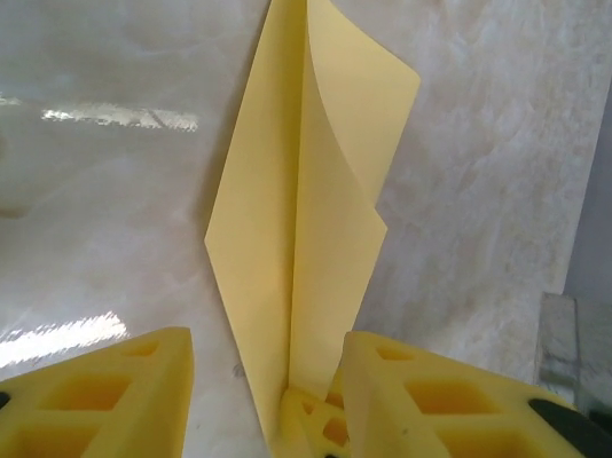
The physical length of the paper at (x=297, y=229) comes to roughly 15.1 cm.
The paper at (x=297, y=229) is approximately 5.6 cm in width.
